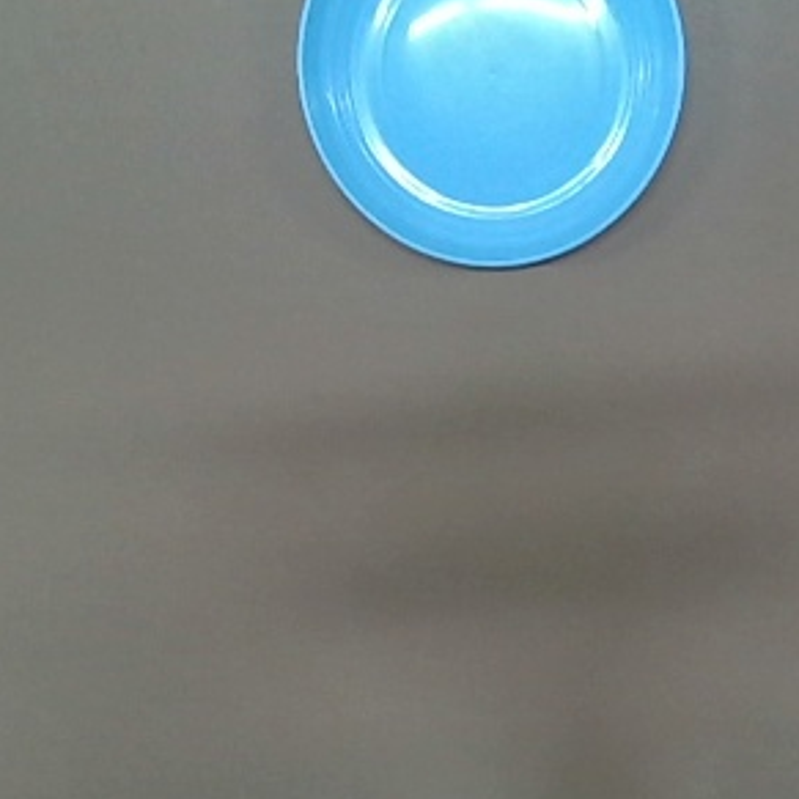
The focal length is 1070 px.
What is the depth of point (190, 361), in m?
0.611
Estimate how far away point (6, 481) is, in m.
0.635
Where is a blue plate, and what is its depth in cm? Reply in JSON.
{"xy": [495, 64], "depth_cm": 55.7}
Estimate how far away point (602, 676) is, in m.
0.669
